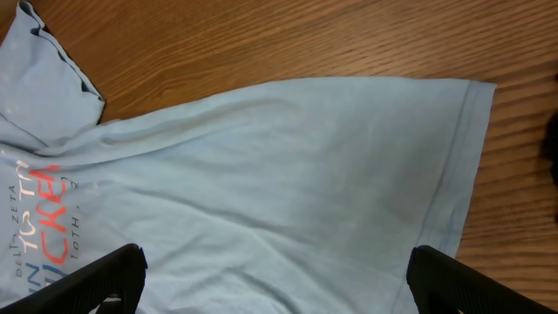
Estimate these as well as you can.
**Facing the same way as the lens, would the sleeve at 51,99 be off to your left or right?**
left

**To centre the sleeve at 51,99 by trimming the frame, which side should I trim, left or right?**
right

